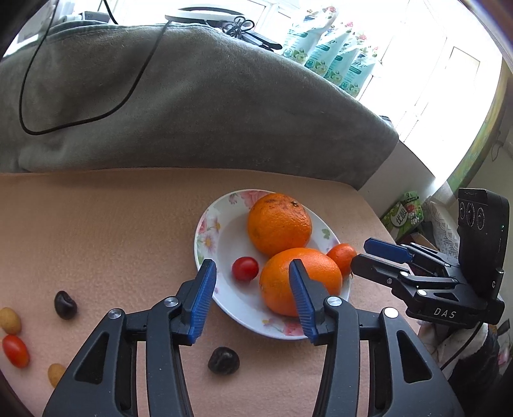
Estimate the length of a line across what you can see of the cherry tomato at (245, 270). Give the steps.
Physical size ≈ 2.5 cm
Endpoints: (245, 256), (245, 283)
Apparent size = 283 - 256 = 27 px
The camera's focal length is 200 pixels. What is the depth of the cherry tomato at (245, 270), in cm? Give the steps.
Distance from the camera = focal length * physical size / apparent size = 200 * 2.5 / 27 = 18.5 cm
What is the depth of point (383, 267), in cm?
13.6
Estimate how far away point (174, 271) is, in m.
0.17
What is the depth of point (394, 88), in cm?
105.7
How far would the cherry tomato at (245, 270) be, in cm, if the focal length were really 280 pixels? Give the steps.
Distance from the camera = focal length * physical size / apparent size = 280 * 2.5 / 27 = 25.9 cm
